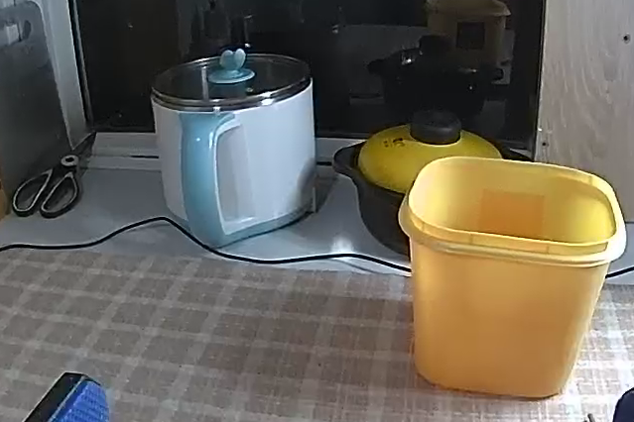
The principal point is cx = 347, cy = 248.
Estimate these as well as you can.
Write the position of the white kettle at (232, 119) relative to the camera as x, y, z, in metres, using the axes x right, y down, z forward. (-0.111, -0.084, 0.545)
